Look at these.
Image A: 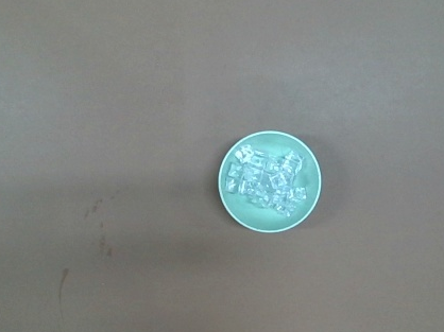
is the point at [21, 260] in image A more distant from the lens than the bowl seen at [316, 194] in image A Yep
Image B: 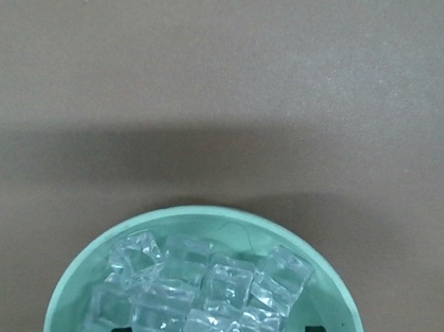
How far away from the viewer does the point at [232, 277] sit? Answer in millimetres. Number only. 193
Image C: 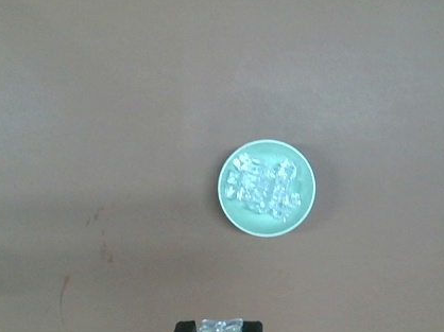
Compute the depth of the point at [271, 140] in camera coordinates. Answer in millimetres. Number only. 558
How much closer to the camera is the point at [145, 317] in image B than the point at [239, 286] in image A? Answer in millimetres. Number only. 412
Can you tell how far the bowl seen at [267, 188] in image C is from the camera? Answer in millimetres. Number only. 593
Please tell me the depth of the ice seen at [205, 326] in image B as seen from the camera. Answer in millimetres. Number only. 194
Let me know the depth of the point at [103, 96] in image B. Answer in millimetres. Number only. 210
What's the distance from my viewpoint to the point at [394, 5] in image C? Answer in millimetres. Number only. 590
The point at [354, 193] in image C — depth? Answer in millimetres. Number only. 608
